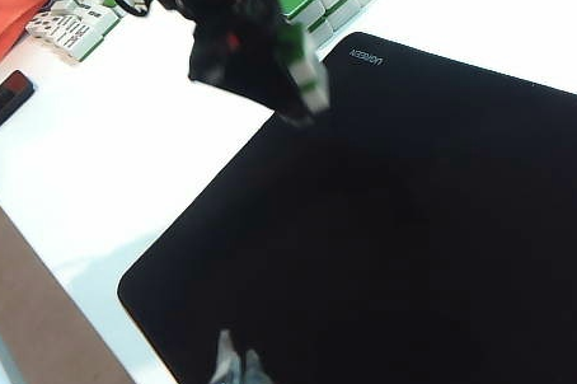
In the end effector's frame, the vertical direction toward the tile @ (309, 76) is down.
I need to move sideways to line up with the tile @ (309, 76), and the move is 1.3 cm to the right.
